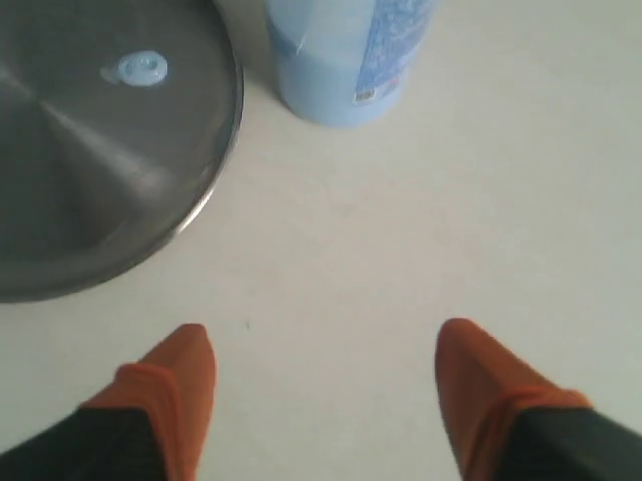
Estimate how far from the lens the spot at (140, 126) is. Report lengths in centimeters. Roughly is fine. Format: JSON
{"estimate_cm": 32}
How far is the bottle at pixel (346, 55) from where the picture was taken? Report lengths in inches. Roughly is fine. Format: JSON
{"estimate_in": 9}
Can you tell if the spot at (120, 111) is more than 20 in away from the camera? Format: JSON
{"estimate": false}
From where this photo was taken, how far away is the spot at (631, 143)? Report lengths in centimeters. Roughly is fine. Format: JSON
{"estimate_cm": 33}
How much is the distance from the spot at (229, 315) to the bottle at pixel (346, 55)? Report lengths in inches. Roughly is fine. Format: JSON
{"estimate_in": 7}
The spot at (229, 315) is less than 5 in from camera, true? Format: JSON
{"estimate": false}
